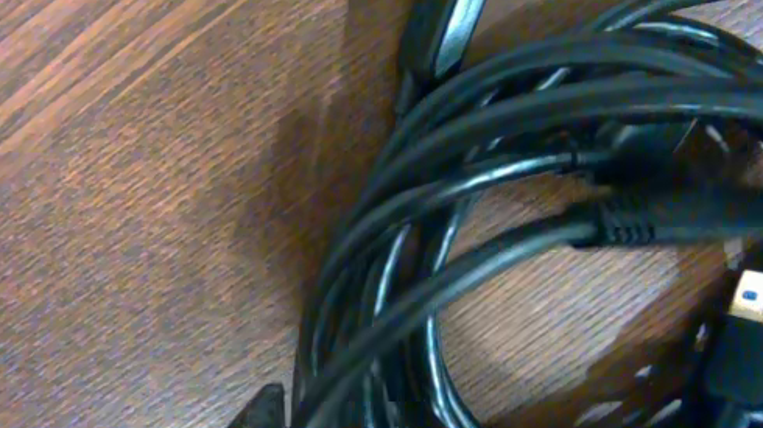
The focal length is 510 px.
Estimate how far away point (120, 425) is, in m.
0.12
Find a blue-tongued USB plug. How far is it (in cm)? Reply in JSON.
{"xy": [762, 308], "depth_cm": 10.8}
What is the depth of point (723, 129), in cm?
10.9
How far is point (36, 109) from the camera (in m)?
0.10
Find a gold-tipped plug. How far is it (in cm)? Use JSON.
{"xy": [450, 0], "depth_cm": 9.5}
